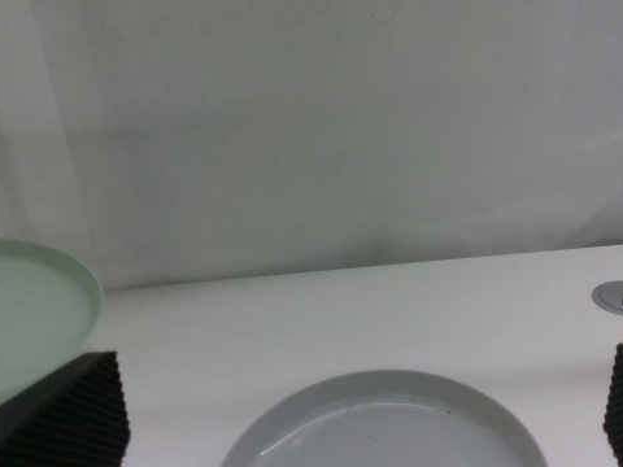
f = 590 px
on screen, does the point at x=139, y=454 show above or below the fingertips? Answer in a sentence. The point at x=139, y=454 appears below the fingertips in the shot.
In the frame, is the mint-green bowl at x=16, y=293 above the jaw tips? Yes.
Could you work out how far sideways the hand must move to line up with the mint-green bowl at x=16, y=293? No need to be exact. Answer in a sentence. The side offset from the fingertips to the mint-green bowl at x=16, y=293 works out to 26 centimetres to the left.
